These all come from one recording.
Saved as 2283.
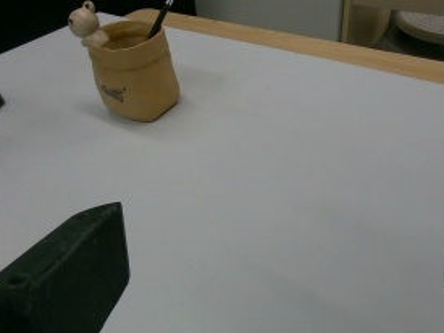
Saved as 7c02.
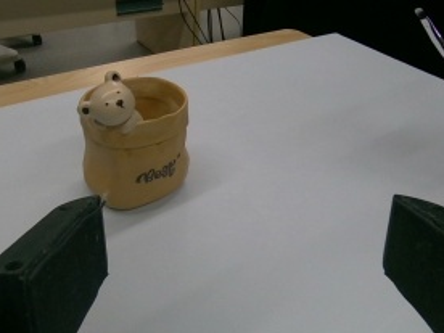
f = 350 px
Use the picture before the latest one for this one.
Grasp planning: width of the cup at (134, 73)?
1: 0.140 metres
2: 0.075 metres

2

